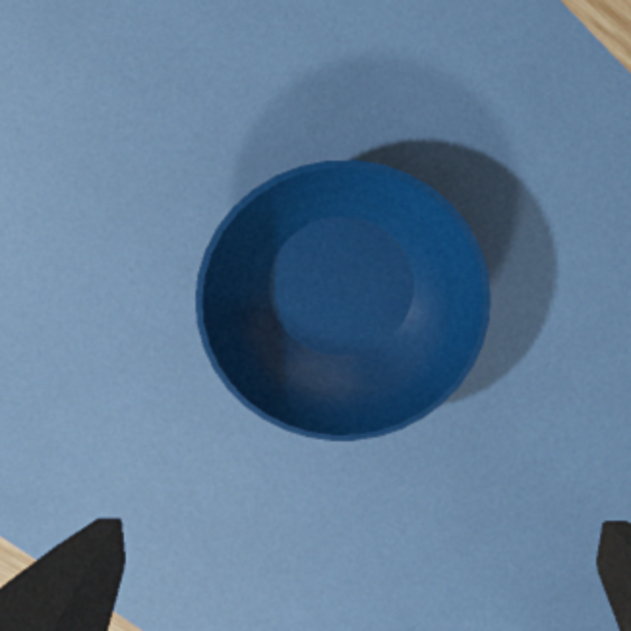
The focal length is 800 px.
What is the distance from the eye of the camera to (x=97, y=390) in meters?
0.39

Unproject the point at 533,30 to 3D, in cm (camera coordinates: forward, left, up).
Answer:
(33.7, -9.0, 11.8)

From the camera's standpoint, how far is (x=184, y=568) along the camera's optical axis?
1.402ft

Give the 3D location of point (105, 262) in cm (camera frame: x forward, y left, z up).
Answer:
(37.3, 9.8, 2.4)

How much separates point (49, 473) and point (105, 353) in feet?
0.25

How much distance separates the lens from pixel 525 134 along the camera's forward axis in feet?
1.15

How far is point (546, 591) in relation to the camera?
42.8 centimetres

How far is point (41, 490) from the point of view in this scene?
41.3cm

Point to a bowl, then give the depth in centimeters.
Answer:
[343, 300], 37.2 centimeters

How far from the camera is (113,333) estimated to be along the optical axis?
0.38 meters

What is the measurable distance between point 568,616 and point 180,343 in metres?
0.26

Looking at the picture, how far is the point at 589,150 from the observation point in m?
0.35

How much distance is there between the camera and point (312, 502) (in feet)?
1.35
